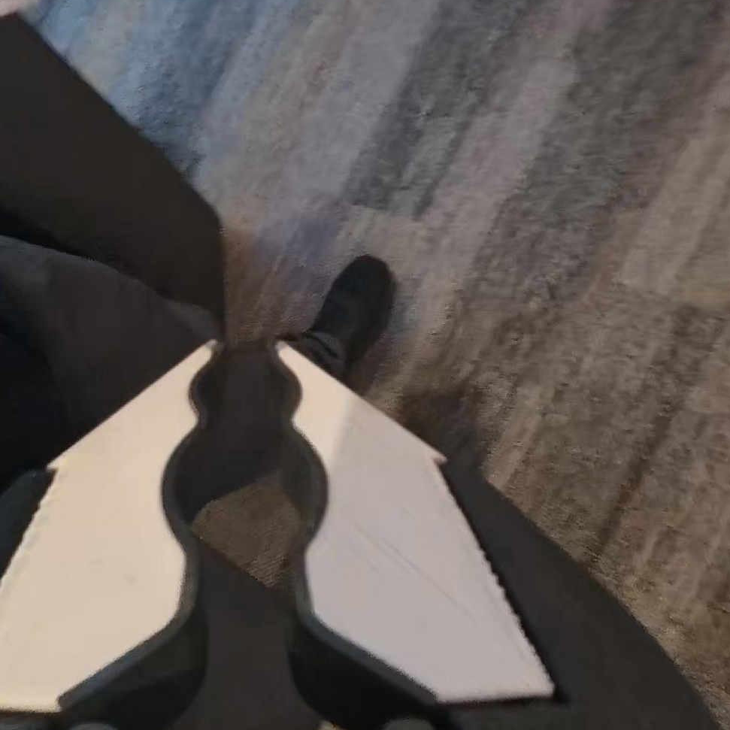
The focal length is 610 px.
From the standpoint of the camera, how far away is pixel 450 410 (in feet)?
3.125

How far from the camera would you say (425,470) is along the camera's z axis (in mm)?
98

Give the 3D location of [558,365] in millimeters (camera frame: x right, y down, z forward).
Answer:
(264, 6, 936)

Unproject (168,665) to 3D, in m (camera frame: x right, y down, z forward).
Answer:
(-0.022, 0.034, 0.064)

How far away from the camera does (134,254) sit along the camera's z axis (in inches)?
31.95

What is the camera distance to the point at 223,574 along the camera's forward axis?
0.788 ft

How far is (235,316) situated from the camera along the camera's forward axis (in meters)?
1.075

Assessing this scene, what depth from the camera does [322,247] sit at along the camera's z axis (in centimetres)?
106.7

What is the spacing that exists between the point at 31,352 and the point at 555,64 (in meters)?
1.001

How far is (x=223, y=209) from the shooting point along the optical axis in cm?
113.6

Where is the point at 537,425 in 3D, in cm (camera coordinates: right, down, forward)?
(23.4, 9.1, 92.0)

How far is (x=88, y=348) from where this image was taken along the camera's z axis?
12.12 inches

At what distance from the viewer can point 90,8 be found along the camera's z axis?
4.421 ft
